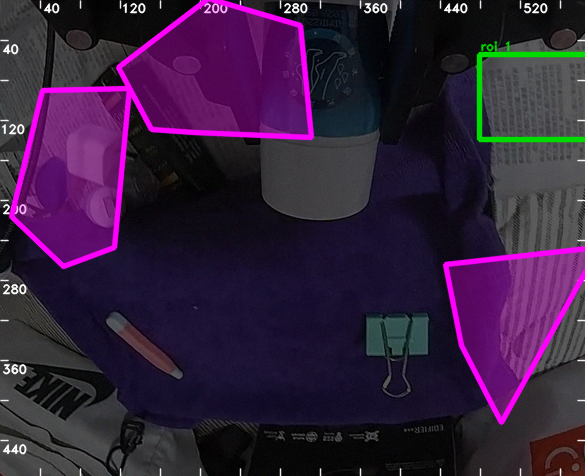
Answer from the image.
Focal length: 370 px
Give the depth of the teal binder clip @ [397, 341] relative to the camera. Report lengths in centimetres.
23.0 centimetres
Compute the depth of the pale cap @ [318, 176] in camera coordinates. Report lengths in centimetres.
10.1 centimetres
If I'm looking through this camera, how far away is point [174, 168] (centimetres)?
18.7 centimetres
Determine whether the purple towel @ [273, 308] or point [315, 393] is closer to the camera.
the purple towel @ [273, 308]
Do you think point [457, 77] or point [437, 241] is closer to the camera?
point [457, 77]
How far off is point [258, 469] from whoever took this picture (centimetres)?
33.1 centimetres
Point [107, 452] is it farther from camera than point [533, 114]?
yes
